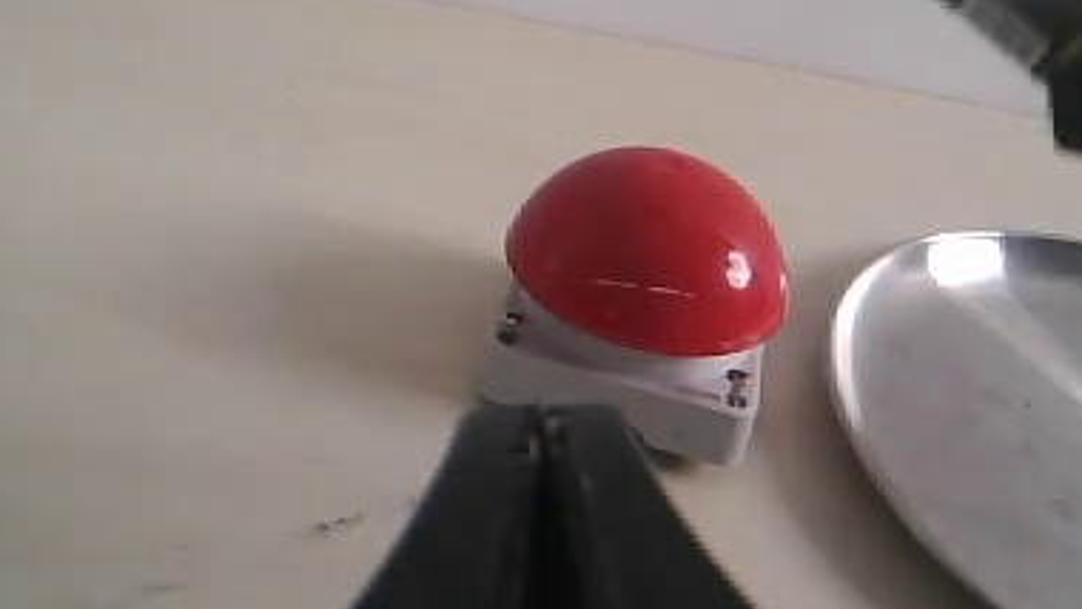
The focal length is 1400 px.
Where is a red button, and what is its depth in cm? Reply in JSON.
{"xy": [647, 249], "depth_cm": 36.1}
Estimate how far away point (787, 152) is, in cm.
61.8
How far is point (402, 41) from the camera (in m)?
0.64
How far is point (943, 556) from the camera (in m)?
0.38
